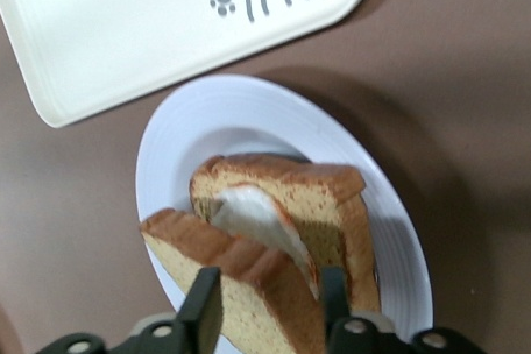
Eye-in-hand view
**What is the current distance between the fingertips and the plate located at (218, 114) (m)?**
I'd put it at 0.121 meters.

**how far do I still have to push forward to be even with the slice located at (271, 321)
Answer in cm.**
Around 2.4 centimeters to go.

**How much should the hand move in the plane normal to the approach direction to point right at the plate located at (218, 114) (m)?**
It's 0.035 meters to the left and 0.054 meters up.

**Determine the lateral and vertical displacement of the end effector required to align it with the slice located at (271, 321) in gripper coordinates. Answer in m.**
The in-plane displacement from the gripper axis to the slice located at (271, 321) amounts to 0.001 meters to the left and 0.027 meters down.

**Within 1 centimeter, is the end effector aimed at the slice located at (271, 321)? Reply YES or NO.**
NO

